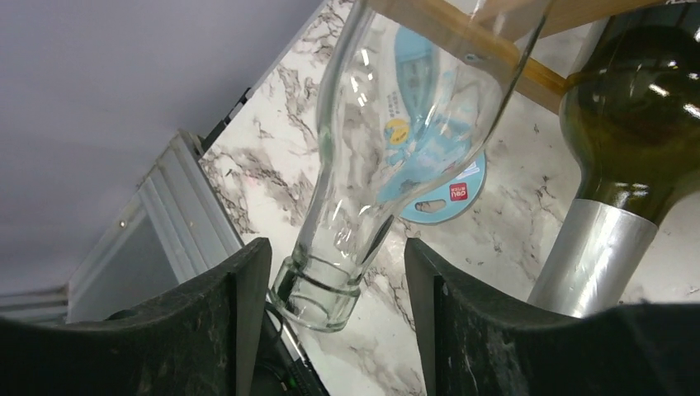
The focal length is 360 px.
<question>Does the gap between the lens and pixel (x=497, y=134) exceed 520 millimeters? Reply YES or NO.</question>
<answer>NO</answer>
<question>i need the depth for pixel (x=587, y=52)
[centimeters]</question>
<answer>I'd estimate 14.1 centimeters.</answer>
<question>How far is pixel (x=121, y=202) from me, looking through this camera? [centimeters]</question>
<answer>Estimated at 42.3 centimeters.</answer>
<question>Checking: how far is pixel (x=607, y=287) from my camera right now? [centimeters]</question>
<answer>Close to 13.2 centimeters.</answer>
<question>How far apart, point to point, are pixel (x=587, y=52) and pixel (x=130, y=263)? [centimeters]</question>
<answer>About 46.4 centimeters.</answer>
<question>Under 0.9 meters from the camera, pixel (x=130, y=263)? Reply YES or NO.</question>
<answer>YES</answer>
